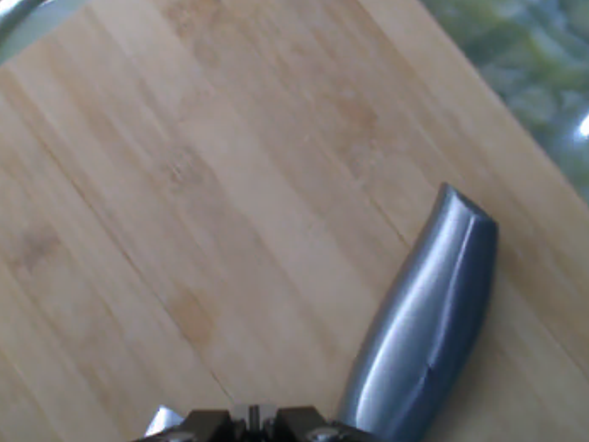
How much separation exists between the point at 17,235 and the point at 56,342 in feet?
0.137

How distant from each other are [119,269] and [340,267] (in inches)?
3.13

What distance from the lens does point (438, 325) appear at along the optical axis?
0.244 metres

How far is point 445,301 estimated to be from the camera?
0.804ft

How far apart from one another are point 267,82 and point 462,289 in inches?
3.97

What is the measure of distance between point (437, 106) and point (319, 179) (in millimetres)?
49

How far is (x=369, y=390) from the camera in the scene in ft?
0.807

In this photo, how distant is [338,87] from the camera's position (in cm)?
27.6

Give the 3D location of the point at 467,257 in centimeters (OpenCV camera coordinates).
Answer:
(5.5, 1.2, 24.7)

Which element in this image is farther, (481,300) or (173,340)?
(173,340)

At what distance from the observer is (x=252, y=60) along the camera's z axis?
279 mm

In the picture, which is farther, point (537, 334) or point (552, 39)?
point (552, 39)

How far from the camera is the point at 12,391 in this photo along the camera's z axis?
0.275 meters

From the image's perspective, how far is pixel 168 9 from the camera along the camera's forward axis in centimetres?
28.2

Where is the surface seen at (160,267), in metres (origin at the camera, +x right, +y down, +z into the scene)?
(-0.048, 0.017, 0.275)

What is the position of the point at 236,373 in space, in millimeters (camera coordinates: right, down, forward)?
(-20, 53, 270)

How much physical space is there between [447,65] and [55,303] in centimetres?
16.5

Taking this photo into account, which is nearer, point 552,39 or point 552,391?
point 552,391

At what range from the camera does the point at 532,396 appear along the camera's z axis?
0.264 m

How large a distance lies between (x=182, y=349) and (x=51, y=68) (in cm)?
11.5

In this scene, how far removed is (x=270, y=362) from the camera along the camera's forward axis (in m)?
0.270
